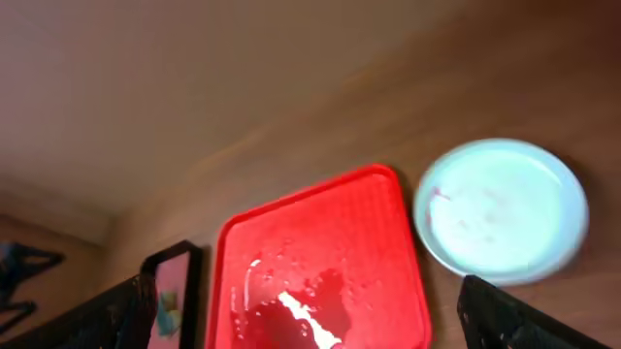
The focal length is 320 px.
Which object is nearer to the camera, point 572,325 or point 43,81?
point 572,325

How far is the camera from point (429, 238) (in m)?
0.434

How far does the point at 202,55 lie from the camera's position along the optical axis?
633 millimetres

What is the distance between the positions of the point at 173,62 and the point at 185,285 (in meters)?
0.459

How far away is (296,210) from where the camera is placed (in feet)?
1.996

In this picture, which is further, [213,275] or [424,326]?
[213,275]

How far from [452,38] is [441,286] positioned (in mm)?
455

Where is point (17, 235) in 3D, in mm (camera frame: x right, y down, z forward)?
(-846, 181, 910)

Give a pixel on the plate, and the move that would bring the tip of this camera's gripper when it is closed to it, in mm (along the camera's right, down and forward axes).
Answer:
(500, 207), offset (253, 11, 315)

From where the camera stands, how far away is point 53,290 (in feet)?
2.991

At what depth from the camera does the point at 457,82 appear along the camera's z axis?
1.777 ft

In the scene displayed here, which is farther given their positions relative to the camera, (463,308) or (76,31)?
(76,31)

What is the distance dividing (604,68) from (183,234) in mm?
855

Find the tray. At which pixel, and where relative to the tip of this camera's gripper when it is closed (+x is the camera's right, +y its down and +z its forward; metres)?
(320, 282), offset (0.021, 0.142, 0.415)

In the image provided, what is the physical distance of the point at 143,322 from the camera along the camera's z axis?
0.285 ft

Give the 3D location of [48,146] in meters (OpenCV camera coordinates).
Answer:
(-0.676, -0.069, 0.811)

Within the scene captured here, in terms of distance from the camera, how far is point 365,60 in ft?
2.194

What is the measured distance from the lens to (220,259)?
66.1 centimetres

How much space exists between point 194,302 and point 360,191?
1.349 feet
